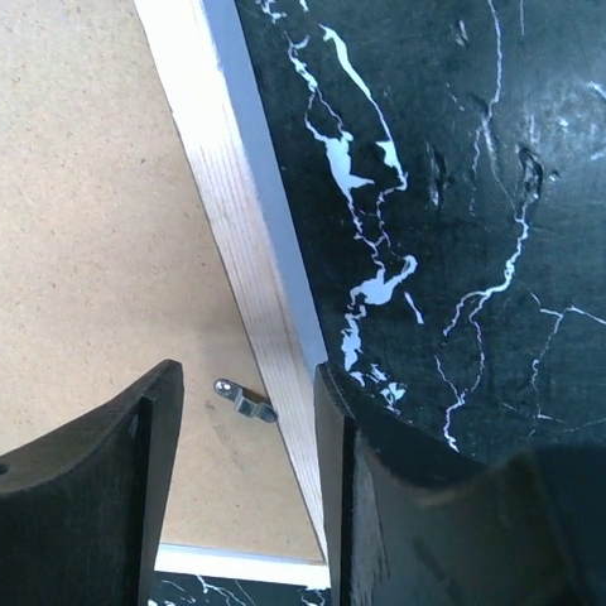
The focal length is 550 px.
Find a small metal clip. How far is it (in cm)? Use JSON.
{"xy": [251, 404], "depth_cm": 18.8}
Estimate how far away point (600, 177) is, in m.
0.130
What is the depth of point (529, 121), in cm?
12.7
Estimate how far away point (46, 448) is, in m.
0.085
